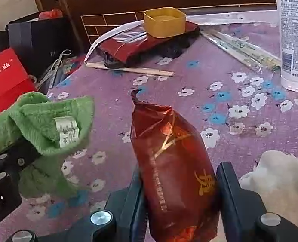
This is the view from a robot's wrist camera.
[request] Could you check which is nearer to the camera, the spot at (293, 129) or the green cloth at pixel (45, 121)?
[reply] green cloth at pixel (45, 121)
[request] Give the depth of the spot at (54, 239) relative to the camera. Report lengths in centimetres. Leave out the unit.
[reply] 7.7
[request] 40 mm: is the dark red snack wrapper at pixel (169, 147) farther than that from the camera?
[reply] Yep
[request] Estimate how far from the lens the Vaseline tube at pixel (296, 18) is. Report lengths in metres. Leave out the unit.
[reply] 0.243
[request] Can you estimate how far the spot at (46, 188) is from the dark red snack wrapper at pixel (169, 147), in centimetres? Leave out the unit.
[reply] 13.6
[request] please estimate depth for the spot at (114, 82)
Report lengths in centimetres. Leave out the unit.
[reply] 43.3
